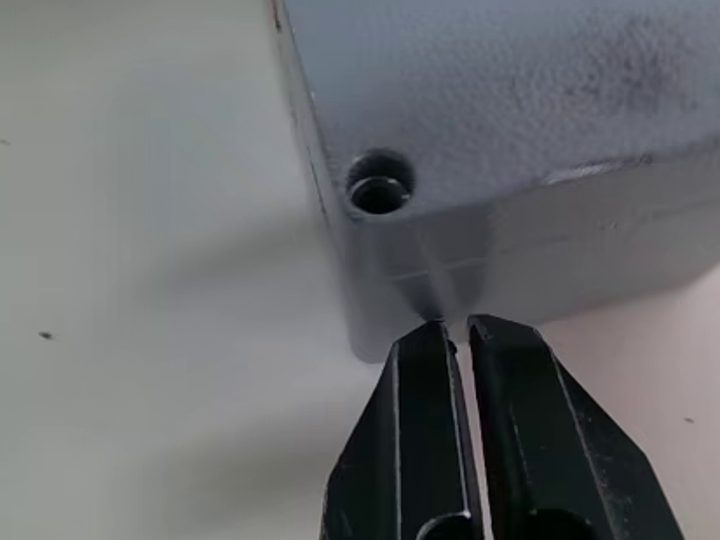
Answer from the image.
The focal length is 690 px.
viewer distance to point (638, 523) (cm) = 6.1
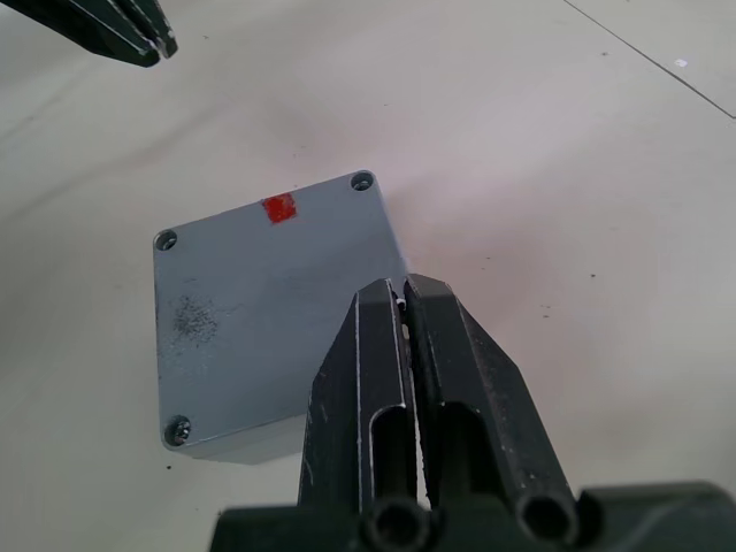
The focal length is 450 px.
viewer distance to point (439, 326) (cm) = 7.7
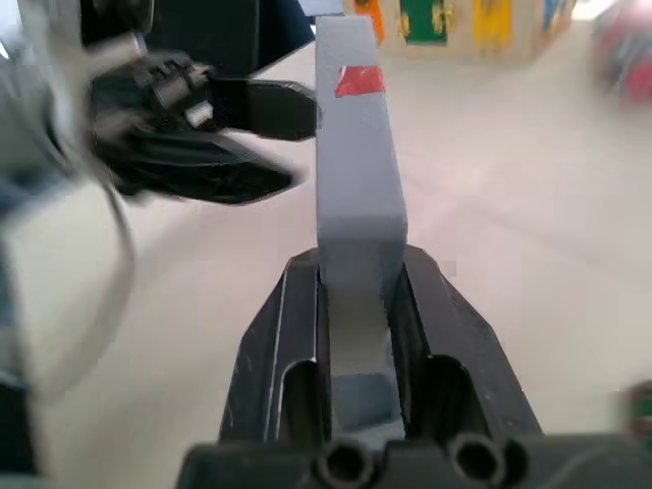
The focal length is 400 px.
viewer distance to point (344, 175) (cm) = 7.6
